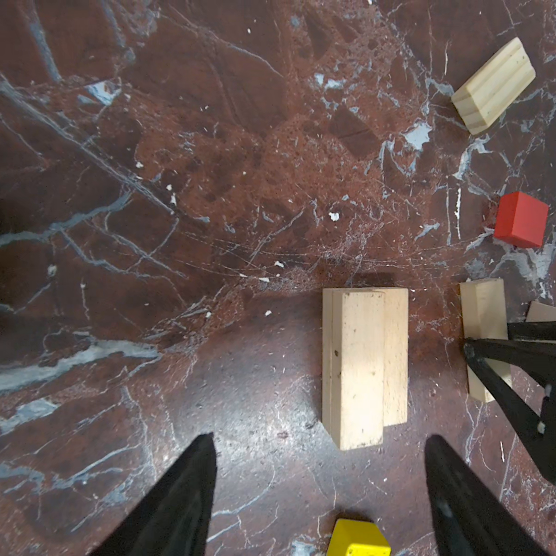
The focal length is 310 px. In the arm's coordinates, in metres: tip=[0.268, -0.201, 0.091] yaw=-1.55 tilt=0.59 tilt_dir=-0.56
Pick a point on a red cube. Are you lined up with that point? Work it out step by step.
Red cube: at (521, 219)
Going straight down, the gripper lands at: (268, 378)
Offset right in the picture ≈ 0.172 m
Offset up in the picture ≈ 0.089 m
Picture right, in the arm's axes = (cos(yaw), sin(yaw)) = (cos(-1.55), sin(-1.55)) = (0.021, -1.000)
Picture up, in the arm's axes = (-sin(yaw), cos(yaw)) = (1.000, 0.021)
Move = offset right × picture right + offset up × picture up = 0.172 × (0.021, -1.000) + 0.089 × (1.000, 0.021) = (0.093, -0.170) m
Goal = tip + move = (0.268, -0.201) + (0.093, -0.170) = (0.361, -0.371) m
Distance to move = √(0.093² + (-0.170)²) = 0.194 m
Lined up (within 0.02 m)? 0.194 ≥ 0.02, so no
